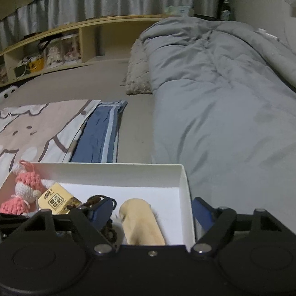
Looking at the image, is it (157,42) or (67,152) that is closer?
(67,152)

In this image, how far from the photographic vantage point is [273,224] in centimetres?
6.3

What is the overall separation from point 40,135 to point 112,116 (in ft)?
0.69

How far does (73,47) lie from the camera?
0.91 metres

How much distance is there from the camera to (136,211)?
21.0 centimetres

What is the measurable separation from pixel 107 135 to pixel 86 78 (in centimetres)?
53.1

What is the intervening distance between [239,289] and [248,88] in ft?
1.07

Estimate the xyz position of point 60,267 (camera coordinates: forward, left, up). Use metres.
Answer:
(0.040, 0.029, -0.038)

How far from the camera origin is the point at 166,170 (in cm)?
24.8

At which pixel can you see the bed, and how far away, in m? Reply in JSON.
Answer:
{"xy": [137, 118], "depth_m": 0.488}

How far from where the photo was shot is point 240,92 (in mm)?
262

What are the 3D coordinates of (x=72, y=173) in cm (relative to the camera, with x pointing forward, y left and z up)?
(26.2, 12.7, -4.2)

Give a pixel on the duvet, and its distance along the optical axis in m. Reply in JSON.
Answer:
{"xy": [230, 102], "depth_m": 0.250}

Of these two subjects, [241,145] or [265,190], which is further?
[241,145]

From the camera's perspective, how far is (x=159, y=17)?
29.30 inches

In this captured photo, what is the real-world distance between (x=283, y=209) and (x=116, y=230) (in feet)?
0.65

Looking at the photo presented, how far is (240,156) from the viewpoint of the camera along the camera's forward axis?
17.0cm

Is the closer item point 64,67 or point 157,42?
point 157,42

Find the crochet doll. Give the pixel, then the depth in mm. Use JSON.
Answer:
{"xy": [25, 191], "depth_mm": 216}

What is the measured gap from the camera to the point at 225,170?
17.6 centimetres
